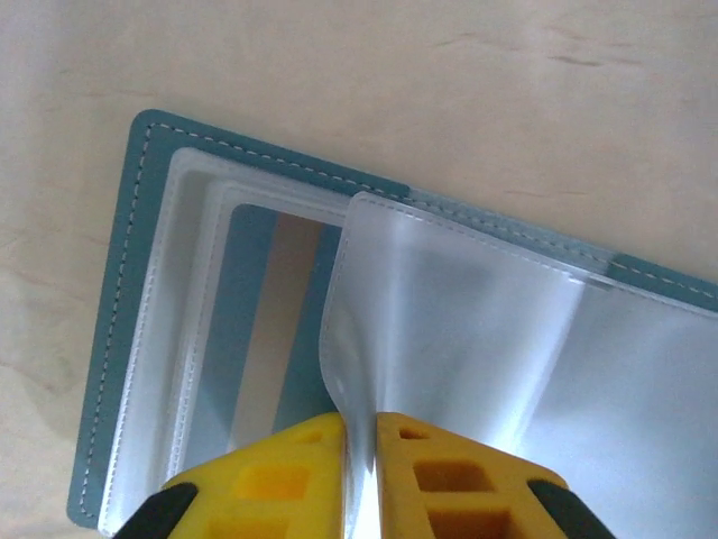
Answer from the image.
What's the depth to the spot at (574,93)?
roughly 8.8cm
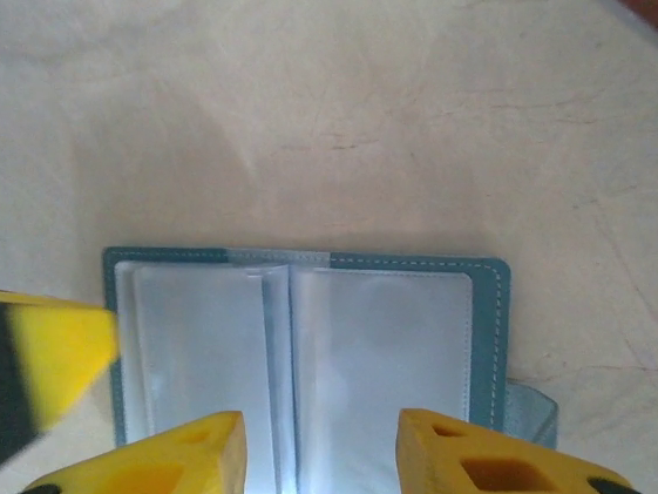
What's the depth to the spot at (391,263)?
roughly 15.6cm
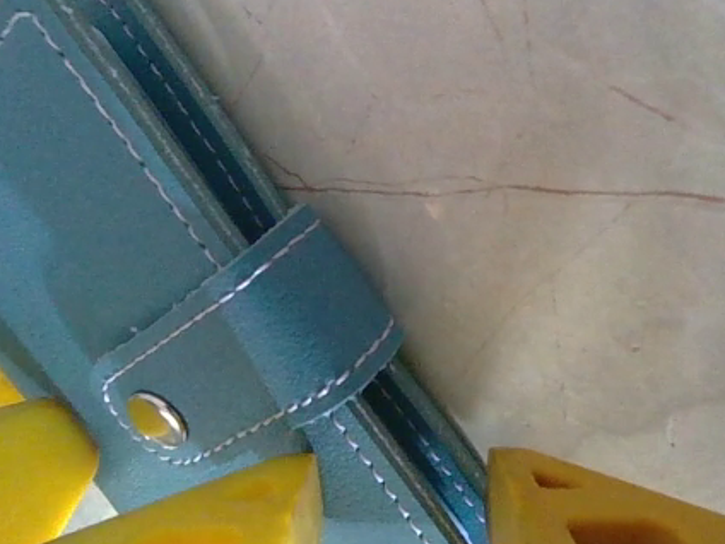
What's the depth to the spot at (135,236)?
roughly 8.8cm
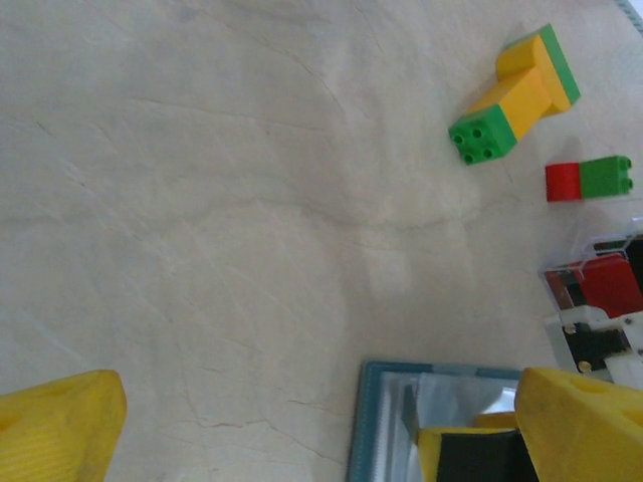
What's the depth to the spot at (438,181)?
roughly 27.8cm
